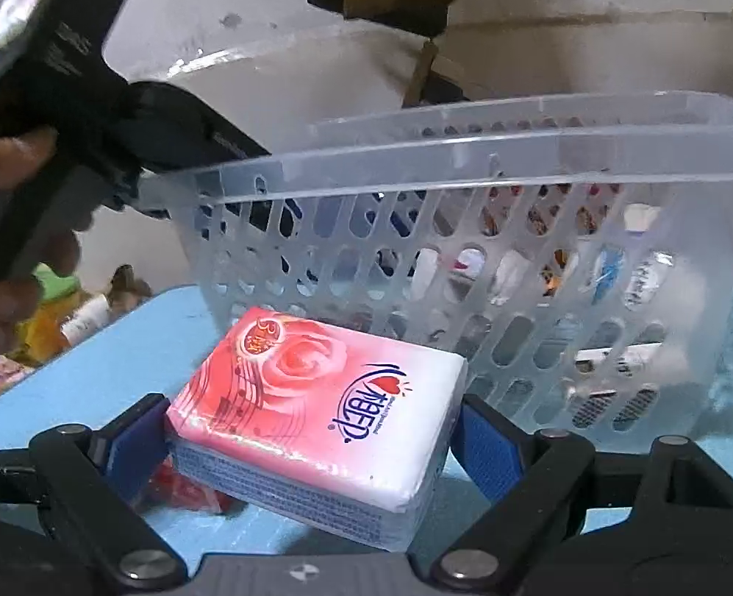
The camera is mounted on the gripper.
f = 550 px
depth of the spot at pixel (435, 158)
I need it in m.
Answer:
about 0.169 metres
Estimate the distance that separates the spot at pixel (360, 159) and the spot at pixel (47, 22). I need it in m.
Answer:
about 0.124 metres
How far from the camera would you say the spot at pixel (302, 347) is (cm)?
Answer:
about 13.2 centimetres
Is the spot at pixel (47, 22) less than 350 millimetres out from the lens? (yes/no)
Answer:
yes
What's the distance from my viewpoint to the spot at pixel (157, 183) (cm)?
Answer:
about 22.2 centimetres
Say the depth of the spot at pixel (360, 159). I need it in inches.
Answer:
about 7.1 inches
